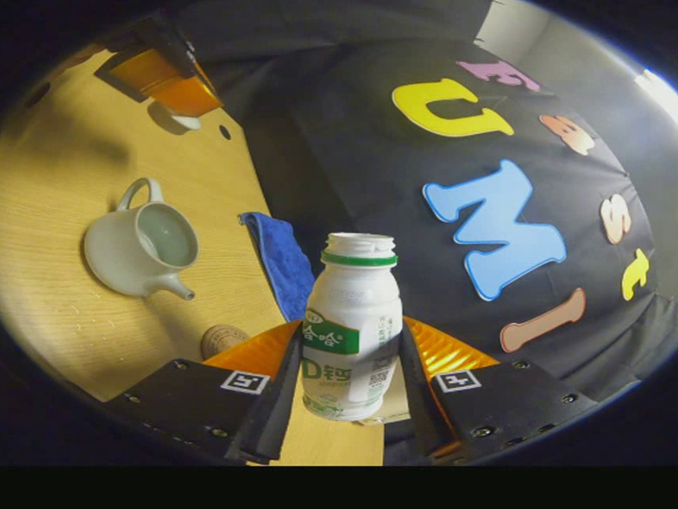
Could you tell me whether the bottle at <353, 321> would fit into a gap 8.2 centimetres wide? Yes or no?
Yes.
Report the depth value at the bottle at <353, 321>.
~11.5 centimetres.
